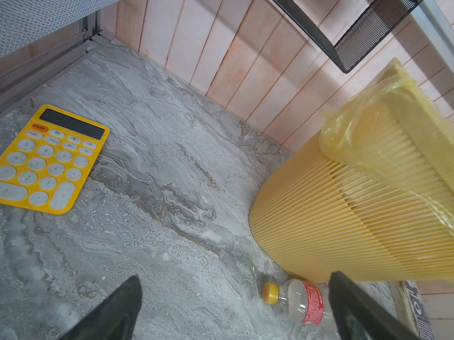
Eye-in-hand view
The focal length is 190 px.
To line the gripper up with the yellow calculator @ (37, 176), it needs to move 24.4 centimeters left.
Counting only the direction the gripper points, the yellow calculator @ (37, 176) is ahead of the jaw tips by 15.4 centimeters.
